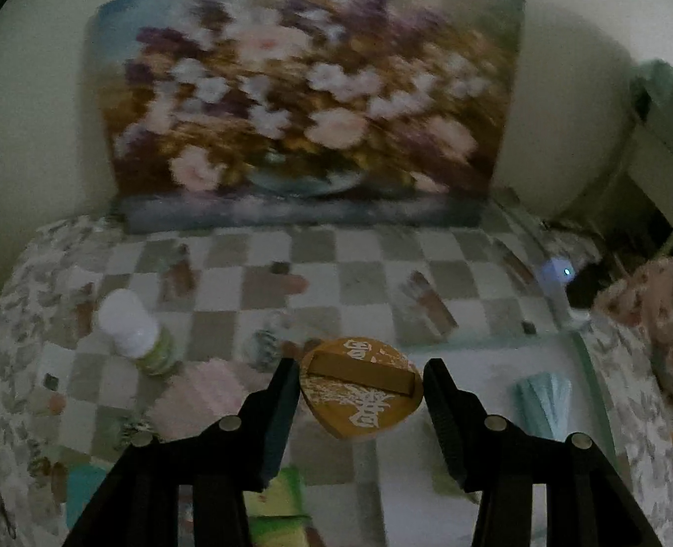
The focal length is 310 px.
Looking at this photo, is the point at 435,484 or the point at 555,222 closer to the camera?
the point at 435,484

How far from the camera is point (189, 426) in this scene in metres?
0.266

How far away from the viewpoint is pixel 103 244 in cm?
41.2

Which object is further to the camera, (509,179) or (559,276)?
(509,179)

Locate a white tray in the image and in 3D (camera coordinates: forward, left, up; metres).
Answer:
(479, 369), at (0.310, -0.163, -0.110)

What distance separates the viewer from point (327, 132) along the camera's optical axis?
37.2 centimetres

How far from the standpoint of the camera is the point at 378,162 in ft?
1.312

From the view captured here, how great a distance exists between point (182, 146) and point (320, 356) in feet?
1.275

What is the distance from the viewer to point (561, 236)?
1.579 feet

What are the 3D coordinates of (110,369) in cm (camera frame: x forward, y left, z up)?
(29.3, 28.9, -11.5)

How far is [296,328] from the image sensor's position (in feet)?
1.128

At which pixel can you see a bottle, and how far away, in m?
[134, 329], 0.239 m

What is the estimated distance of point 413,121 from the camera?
1.192 ft

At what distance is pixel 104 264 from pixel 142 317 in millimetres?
248

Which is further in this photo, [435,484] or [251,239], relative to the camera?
[251,239]

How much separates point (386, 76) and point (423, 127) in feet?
0.283

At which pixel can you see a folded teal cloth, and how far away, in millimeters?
(544, 399), 259 millimeters

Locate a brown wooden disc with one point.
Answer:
(360, 385)

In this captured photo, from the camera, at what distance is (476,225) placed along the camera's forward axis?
46.6 centimetres

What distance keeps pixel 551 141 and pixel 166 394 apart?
0.714 meters

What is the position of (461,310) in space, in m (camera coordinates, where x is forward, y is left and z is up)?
(0.361, -0.158, -0.047)
